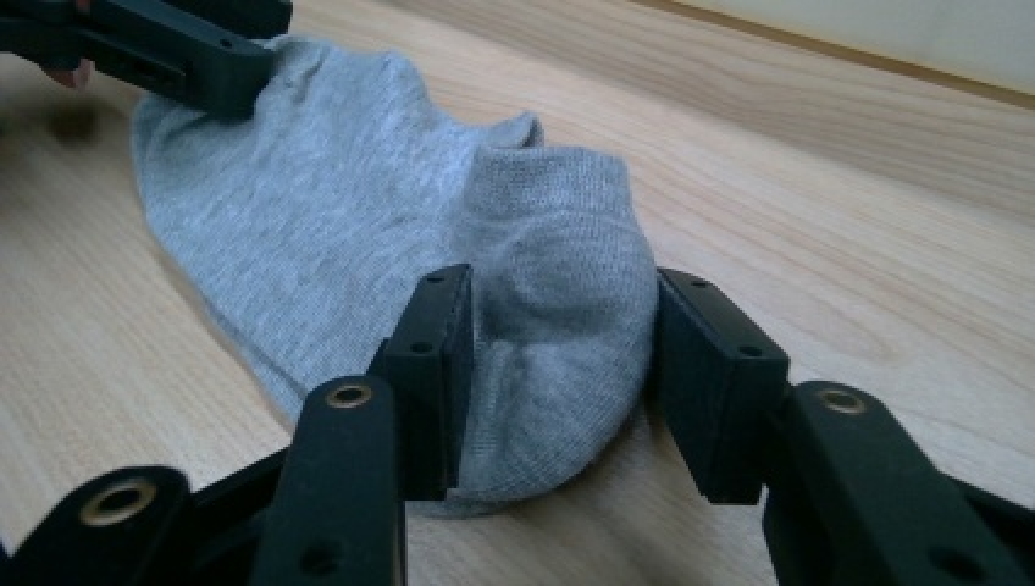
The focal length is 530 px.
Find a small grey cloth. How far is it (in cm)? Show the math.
Pixel: (318, 201)
Edge pixels: (287, 411), (470, 125)
Apparent size = √((470 − 287)² + (411 − 125)²) = 340 px
True size ≈ 7.8 cm
Depth = focal length × true size ÷ apparent size = 530 × 7.8 ÷ 340 = 12.2 cm
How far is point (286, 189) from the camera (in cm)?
12.9
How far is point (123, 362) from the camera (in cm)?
12.8
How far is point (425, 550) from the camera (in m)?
0.10
